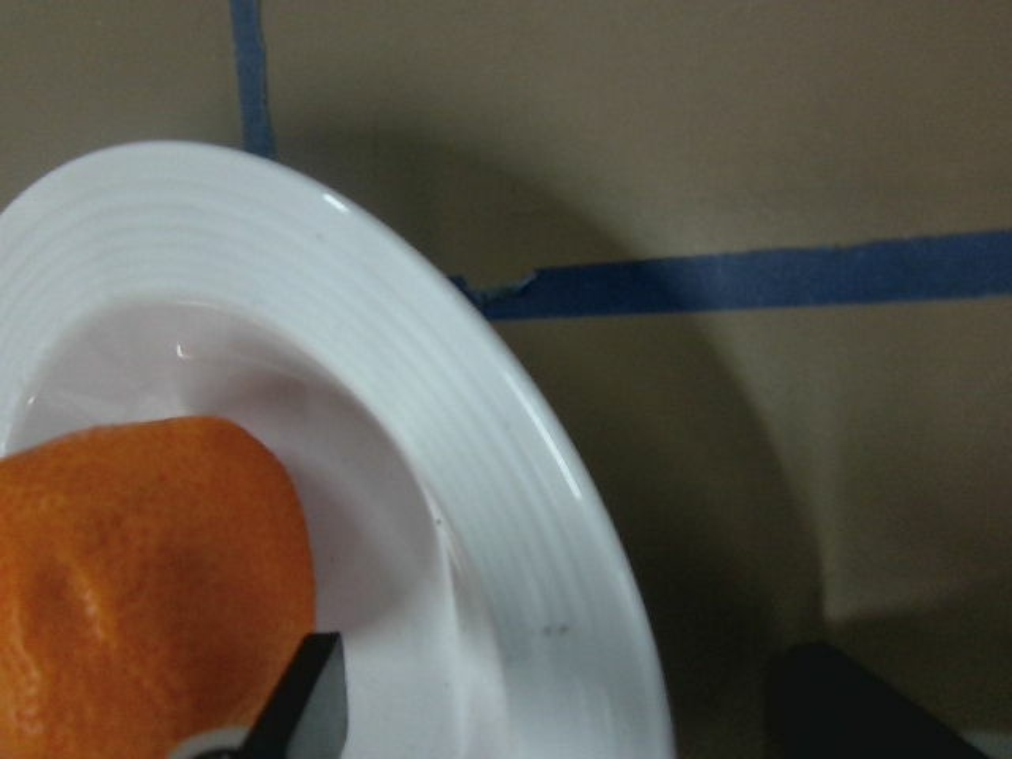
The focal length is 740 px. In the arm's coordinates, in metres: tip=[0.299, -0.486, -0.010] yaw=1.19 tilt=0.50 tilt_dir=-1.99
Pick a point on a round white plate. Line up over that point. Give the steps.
Round white plate: pixel (181, 277)
Where the gripper would land: (563, 644)
Error right in the picture ≈ -0.068 m
Error up in the picture ≈ 0.081 m
Picture right, in the arm's axes = (cos(yaw), sin(yaw)) = (cos(1.19), sin(1.19)) = (0.372, 0.928)
Picture up, in the arm's axes = (-sin(yaw), cos(yaw)) = (-0.928, 0.372)
Move = error right * picture right + error up * picture up = -0.068 * (0.372, 0.928) + 0.081 * (-0.928, 0.372) = (-0.100, -0.033) m
New position = tip + move = (0.299, -0.486) + (-0.100, -0.033) = (0.199, -0.519) m
Length of the move = sqrt((-0.100)^2 + (-0.033)^2) = 0.105 m
Lined up before moving (within 0.02 m)? 0.105 >= 0.02, so no
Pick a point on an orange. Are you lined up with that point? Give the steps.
Orange: pixel (155, 568)
Where the gripper would land: (563, 644)
Error right in the picture ≈ -0.052 m
Error up in the picture ≈ 0.028 m
Picture right, in the arm's axes = (cos(yaw), sin(yaw)) = (cos(1.19), sin(1.19)) = (0.372, 0.928)
Picture up, in the arm's axes = (-sin(yaw), cos(yaw)) = (-0.928, 0.372)
Move = error right * picture right + error up * picture up = -0.052 * (0.372, 0.928) + 0.028 * (-0.928, 0.372) = (-0.045, -0.038) m
New position = tip + move = (0.299, -0.486) + (-0.045, -0.038) = (0.254, -0.524) m
Length of the move = sqrt((-0.045)^2 + (-0.038)^2) = 0.059 m
Lined up (within 0.02 m)? 0.059 >= 0.02, so no
